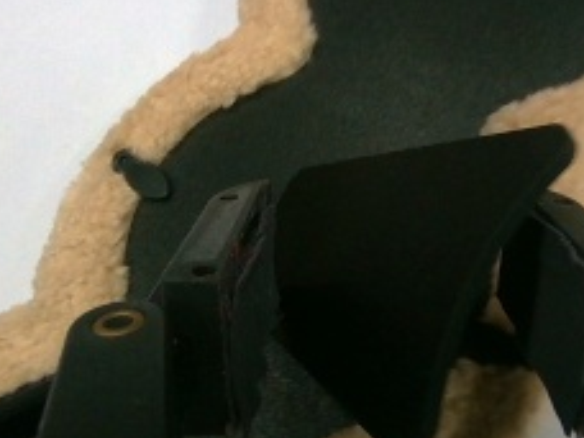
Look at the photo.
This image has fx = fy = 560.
Point column 55, row 280 sits one hundred thirty-nine millimetres from the camera.
Seen from the camera, point column 49, row 149 lies further off than point column 531, row 3 by about sixty-five millimetres.
Seen from the camera, point column 234, row 303 lies at a depth of seventy-five millimetres.
In camera coordinates, point column 44, row 365 has a depth of one hundred thirty-one millimetres.
The z-distance from the camera to point column 380, row 306 is eighty-seven millimetres.
In the real scene, point column 234, row 303 and point column 44, row 365 are separated by seventy-six millimetres, point to point.
The distance between the camera and point column 329, row 119 comes out to one hundred forty-one millimetres.
